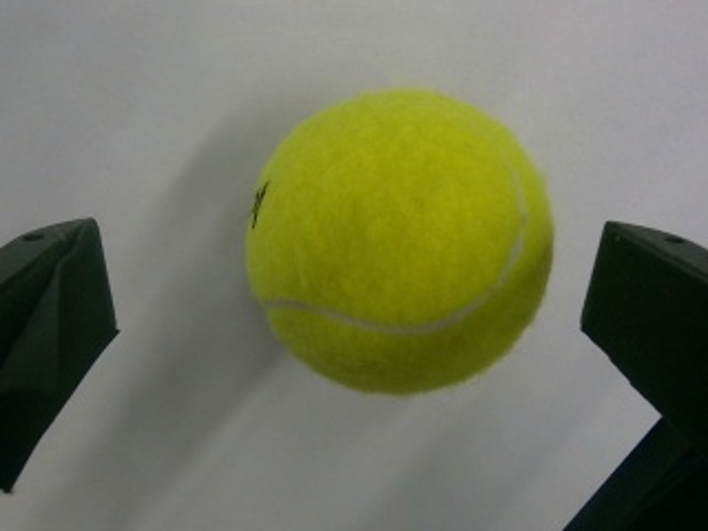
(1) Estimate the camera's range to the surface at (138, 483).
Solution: Around 14.4 cm.
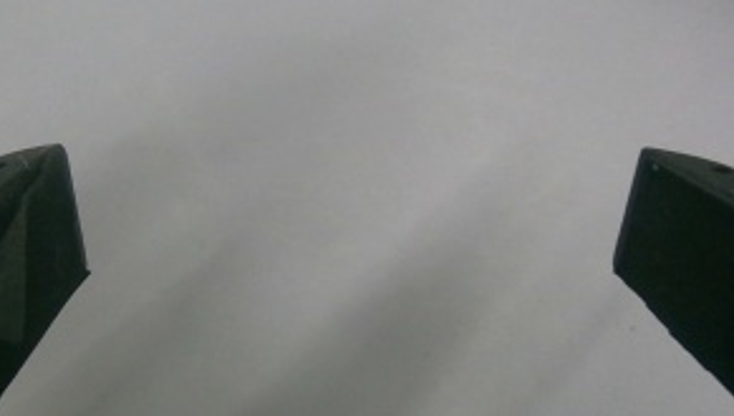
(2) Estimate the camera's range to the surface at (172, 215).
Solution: Around 12.1 cm.
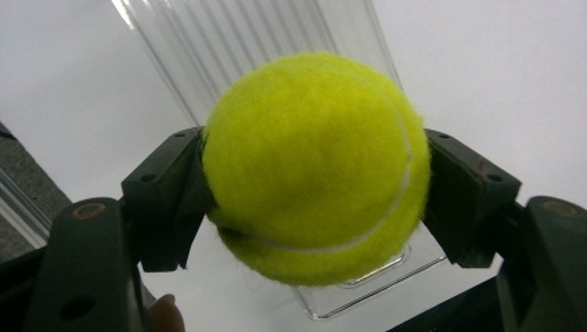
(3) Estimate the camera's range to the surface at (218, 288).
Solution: Around 25.1 cm.
